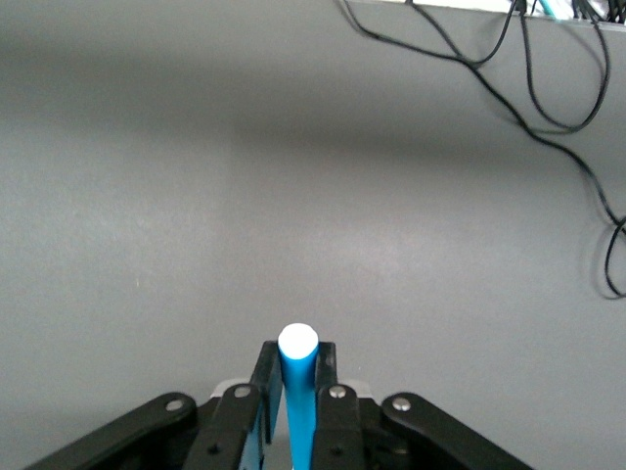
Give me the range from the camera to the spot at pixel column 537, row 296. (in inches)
Around 14.3in.

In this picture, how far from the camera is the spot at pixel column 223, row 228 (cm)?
Around 36.4cm.

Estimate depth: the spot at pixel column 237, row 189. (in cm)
Around 37.3cm.

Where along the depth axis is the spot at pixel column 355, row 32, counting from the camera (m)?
Around 0.419m.

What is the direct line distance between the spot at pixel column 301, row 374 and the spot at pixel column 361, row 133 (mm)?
Around 300mm.

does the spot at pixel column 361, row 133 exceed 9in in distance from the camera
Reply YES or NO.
YES.

